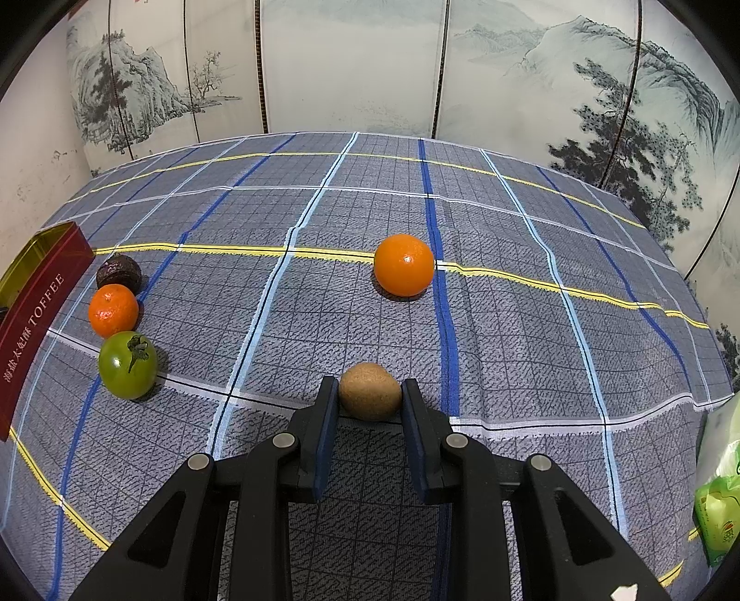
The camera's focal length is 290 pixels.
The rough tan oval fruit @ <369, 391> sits 11 cm from the camera.
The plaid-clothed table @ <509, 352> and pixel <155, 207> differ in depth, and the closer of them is the plaid-clothed table @ <509, 352>.
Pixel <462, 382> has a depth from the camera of 13 cm.
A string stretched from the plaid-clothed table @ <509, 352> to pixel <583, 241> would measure 20 cm.
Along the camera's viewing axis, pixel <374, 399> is 11 cm out.
